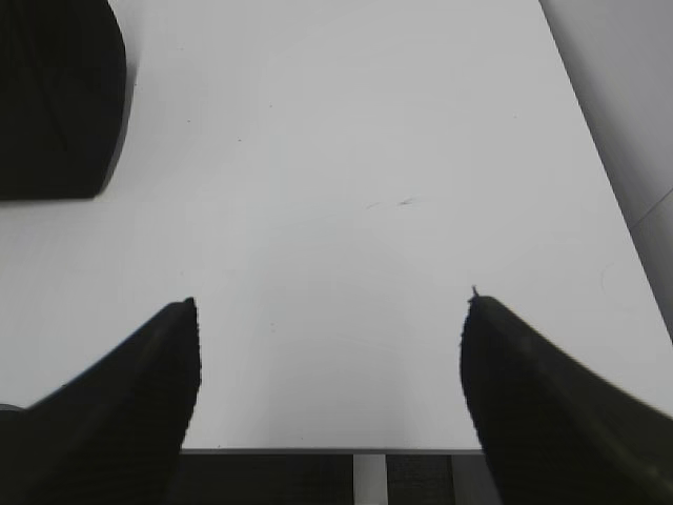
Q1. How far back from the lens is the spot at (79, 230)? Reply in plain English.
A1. Roughly 35.9 cm from the viewpoint.

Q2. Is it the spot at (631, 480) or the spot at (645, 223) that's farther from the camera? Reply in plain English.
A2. The spot at (645, 223).

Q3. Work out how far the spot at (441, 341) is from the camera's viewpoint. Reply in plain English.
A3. It's about 33.5 cm away.

